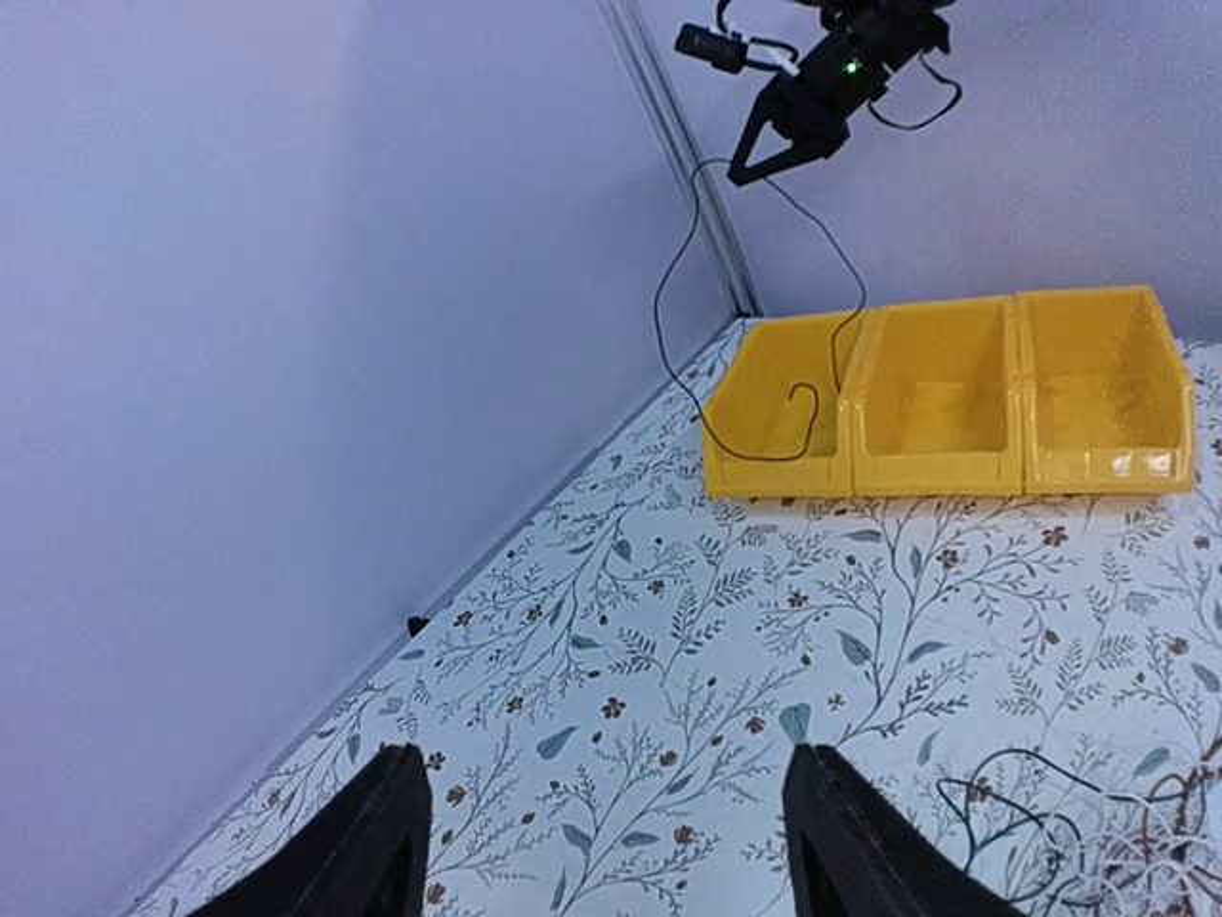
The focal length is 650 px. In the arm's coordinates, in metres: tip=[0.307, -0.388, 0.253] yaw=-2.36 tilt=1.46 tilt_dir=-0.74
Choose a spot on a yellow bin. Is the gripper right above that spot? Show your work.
Yellow bin: at (936, 469)
Where the gripper would land: below the image
Error right in the image ≈ 0.152 m
Error up in the image ≈ 0.278 m
Image right, in the arm's axes = (cos(yaw), sin(yaw)) = (cos(-2.36), sin(-2.36)) = (-0.710, -0.704)
Image up, in the arm's axes = (-sin(yaw), cos(yaw)) = (0.704, -0.710)
Move = error right · image right + error up · image up = 0.152 · (-0.710, -0.704) + 0.278 · (0.704, -0.710) = (0.088, -0.304) m
Goal = tip + move = (0.307, -0.388) + (0.088, -0.304) = (0.395, -0.692) m
Length of the move = √(0.088² + (-0.304)²) = 0.316 m
Lined up (within 0.02 m)? 0.316 ≥ 0.02, so no
